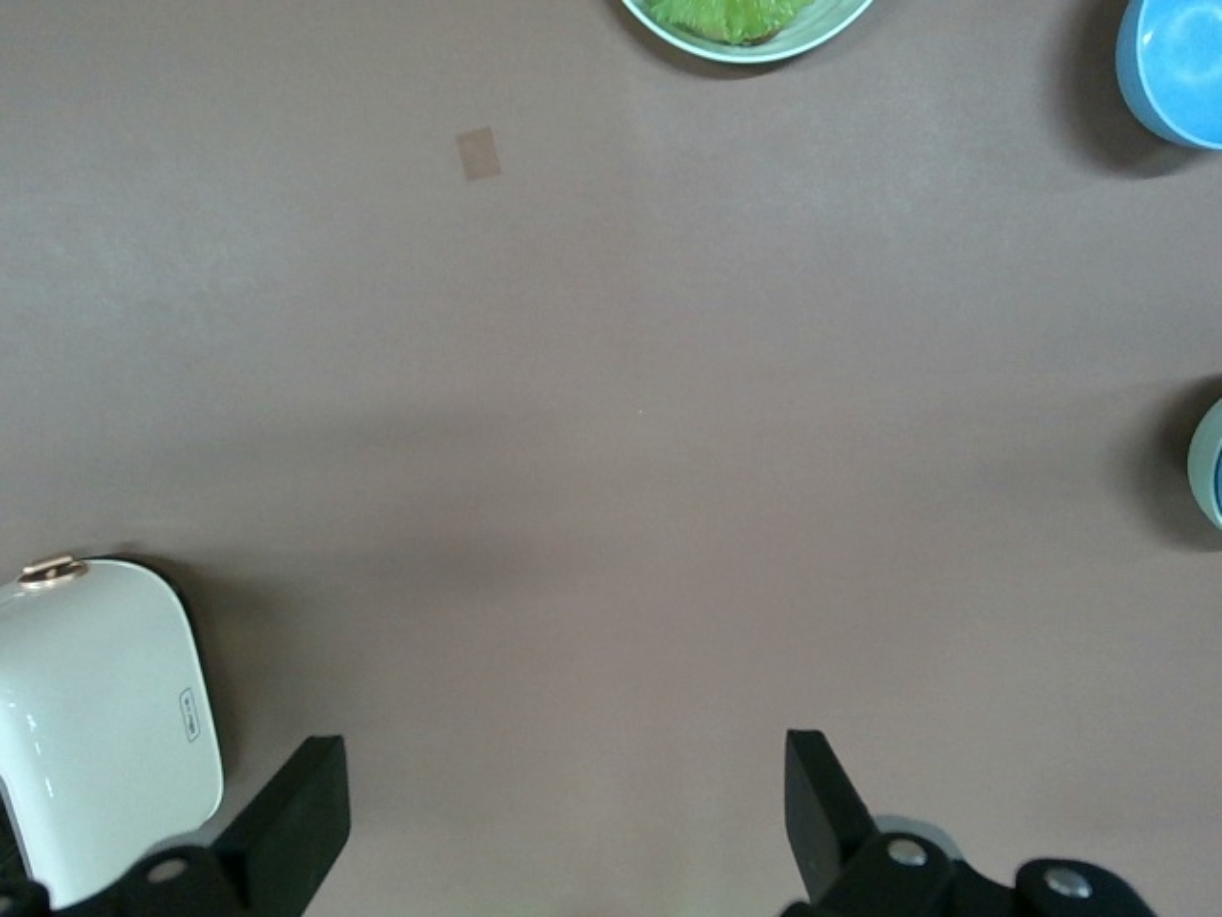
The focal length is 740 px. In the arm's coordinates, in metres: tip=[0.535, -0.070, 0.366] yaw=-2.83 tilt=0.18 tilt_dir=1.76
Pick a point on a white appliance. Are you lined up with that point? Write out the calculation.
White appliance: pixel (98, 715)
Where the gripper would land: (612, 416)
Error right in the image ≈ -0.321 m
Error up in the image ≈ -0.158 m
Image right, in the arm's axes = (cos(yaw), sin(yaw)) = (cos(-2.83), sin(-2.83)) = (-0.952, -0.307)
Image up, in the arm's axes = (-sin(yaw), cos(yaw)) = (0.307, -0.952)
Move = error right × image right + error up × image up = -0.321 × (-0.952, -0.307) + (-0.158) × (0.307, -0.952) = (0.257, 0.249) m
New position = tip + move = (0.535, -0.070) + (0.257, 0.249) = (0.792, 0.179) m
Distance to move = √(0.257² + 0.249²) = 0.358 m
Lined up (within 0.02 m)? 0.358 ≥ 0.02, so no
